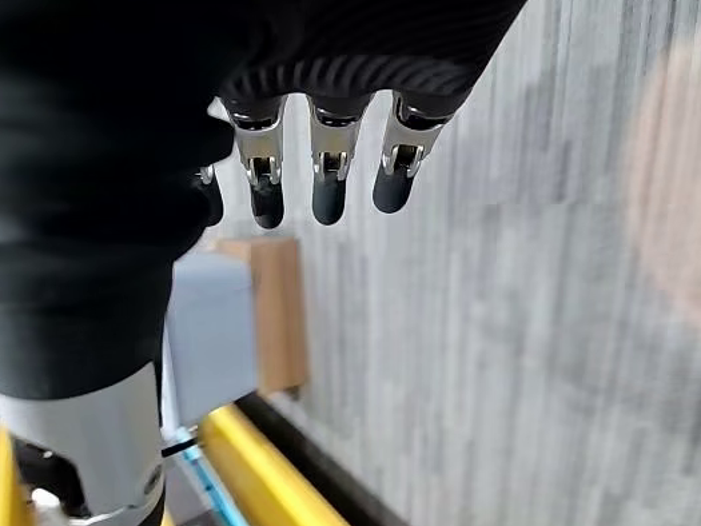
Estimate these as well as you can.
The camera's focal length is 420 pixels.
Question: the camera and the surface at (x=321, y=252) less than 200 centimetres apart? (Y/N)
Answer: Y

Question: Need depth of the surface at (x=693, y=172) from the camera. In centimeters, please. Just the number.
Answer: 45.4

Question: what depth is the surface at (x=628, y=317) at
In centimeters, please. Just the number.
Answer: 52.3

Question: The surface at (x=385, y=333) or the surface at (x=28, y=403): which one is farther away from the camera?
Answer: surface at (x=385, y=333)

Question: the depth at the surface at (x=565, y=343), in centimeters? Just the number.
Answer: 58.5

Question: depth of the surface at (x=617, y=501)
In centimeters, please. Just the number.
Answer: 56.9

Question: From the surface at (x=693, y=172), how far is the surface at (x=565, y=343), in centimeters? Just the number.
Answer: 24.0

